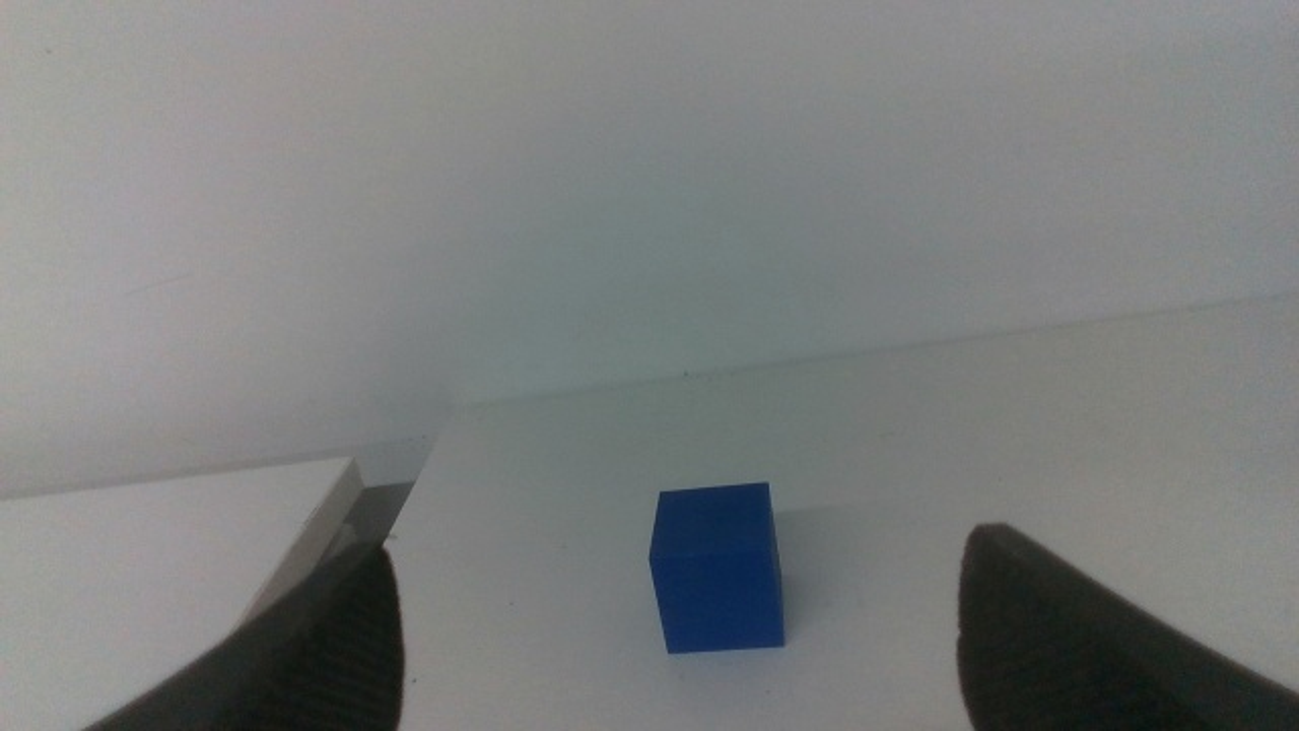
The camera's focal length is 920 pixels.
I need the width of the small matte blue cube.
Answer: roughly 51 mm
